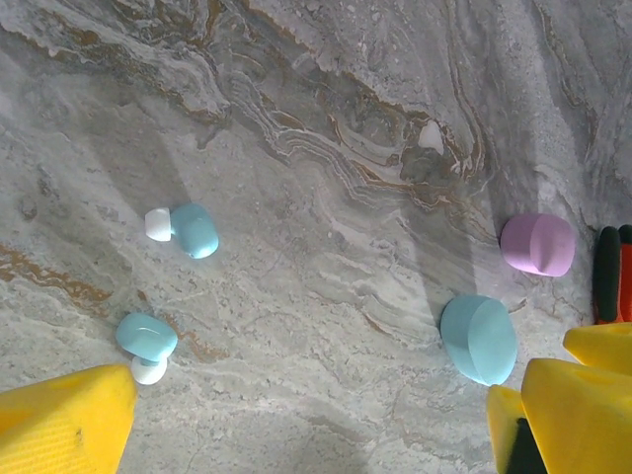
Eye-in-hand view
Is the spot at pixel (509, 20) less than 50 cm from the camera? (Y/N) Y
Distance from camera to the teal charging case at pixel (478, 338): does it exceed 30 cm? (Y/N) N
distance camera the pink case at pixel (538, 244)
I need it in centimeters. Roughly 25.0 cm
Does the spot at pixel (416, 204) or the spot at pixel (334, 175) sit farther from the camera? The spot at pixel (416, 204)
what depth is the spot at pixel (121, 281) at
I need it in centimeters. Roughly 14.4 cm
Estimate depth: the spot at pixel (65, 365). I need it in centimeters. Roughly 13.6 cm
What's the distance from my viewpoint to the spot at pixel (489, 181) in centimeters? Roughly 25.8 cm
